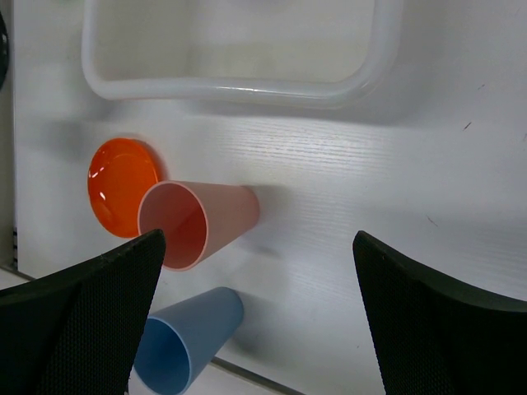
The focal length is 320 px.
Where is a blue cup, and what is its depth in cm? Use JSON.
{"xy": [184, 335], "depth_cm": 31.6}
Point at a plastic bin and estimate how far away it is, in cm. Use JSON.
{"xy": [290, 53], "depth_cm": 36.9}
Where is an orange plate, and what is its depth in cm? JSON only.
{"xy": [123, 172], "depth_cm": 49.1}
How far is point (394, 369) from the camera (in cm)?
9.9
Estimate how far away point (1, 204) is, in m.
0.659
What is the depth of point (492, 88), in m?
0.293
